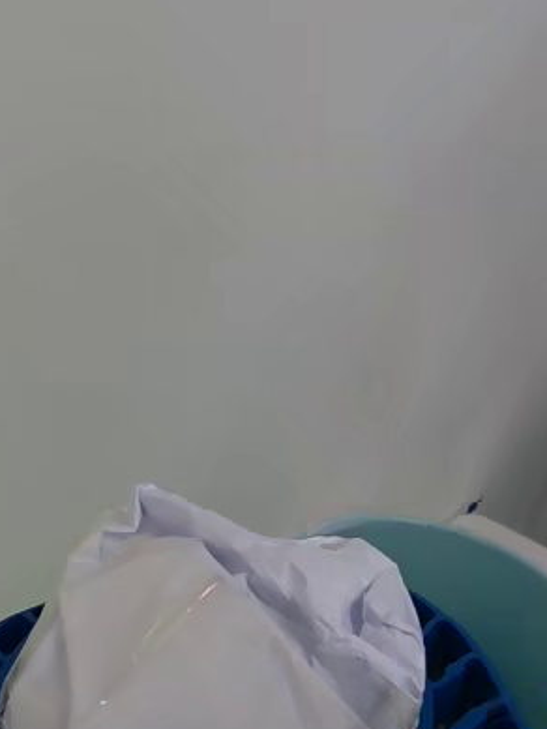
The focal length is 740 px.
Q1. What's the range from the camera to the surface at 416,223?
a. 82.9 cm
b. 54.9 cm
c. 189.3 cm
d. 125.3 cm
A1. b. 54.9 cm

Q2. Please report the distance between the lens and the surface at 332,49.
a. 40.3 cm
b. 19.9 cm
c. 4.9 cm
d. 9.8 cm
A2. a. 40.3 cm

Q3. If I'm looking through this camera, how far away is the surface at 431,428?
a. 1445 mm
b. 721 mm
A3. b. 721 mm

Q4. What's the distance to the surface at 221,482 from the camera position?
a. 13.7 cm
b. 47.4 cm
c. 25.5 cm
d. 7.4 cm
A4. b. 47.4 cm

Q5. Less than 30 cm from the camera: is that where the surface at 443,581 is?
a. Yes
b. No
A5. b. No

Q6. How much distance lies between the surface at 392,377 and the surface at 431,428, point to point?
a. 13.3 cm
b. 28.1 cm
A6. a. 13.3 cm

